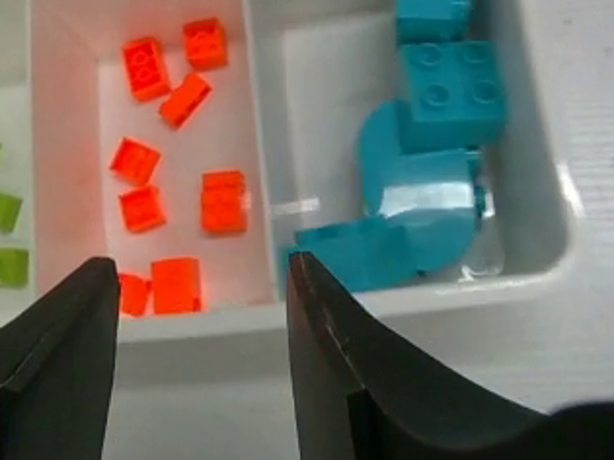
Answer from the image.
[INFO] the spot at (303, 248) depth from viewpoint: 25.2cm
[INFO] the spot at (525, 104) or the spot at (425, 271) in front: The spot at (525, 104)
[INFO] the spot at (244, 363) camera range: 31.6cm
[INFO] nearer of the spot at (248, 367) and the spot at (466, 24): The spot at (466, 24)
